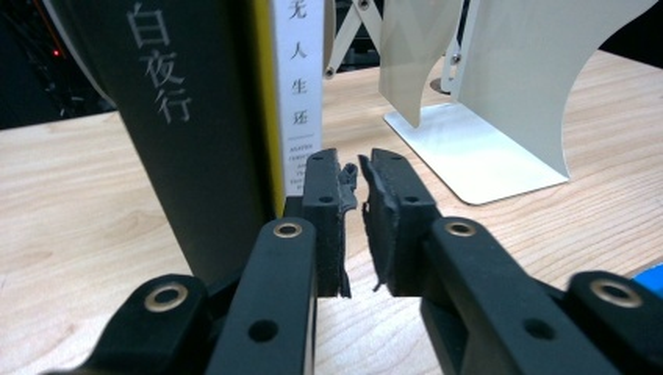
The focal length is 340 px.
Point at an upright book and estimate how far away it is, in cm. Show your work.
Pixel: (194, 133)
Edges: (134, 147), (253, 85)
Span in the image = sqrt((253 - 134)^2 + (147 - 85)^2) = 134 px
Real span: about 4.4 cm
Depth = focal length * real span / span in the image = 340 * 4.4 / 134 = 11.2 cm
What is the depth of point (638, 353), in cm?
4.8
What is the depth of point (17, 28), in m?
1.22
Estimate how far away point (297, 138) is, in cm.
13.2
